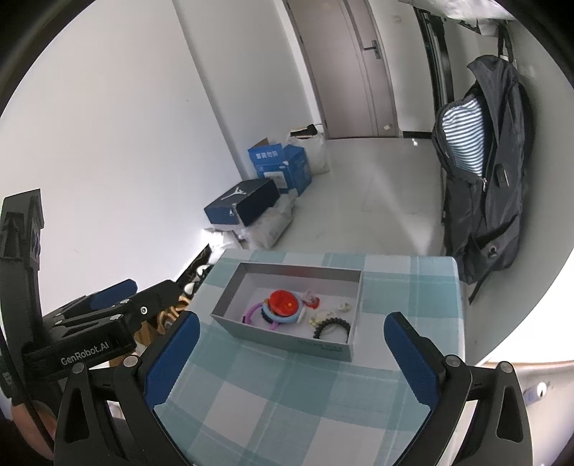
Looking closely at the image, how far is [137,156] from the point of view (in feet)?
2.519

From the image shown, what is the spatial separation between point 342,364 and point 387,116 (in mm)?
2395

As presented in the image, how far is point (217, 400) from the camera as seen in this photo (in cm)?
23.6

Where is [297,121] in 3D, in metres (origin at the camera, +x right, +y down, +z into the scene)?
(0.043, -1.235, 1.895)

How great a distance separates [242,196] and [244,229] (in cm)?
17.1

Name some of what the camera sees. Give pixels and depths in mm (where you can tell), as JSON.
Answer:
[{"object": "black beaded bracelet", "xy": [331, 324]}, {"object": "teal checked cloth", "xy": [287, 387], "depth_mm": 235}, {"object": "dark backpack", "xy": [480, 186]}, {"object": "shallow grey box", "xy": [287, 339], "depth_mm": 234}, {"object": "purple ring", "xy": [251, 312]}]

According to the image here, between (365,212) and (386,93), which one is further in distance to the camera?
(386,93)

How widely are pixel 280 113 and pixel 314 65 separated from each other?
85.2cm

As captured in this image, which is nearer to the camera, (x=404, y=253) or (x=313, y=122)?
(x=404, y=253)

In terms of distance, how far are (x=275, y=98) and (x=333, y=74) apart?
81.2cm

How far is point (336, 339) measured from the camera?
26.3cm

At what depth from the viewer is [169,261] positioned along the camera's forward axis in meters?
0.999

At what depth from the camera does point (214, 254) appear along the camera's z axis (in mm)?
1132

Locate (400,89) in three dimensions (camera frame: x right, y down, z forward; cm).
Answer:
(104.9, -156.1, 155.4)

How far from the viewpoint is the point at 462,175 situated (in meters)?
0.271

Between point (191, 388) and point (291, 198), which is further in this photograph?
point (291, 198)

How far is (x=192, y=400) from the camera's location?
239 mm

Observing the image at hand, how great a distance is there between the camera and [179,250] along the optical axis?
1046 mm
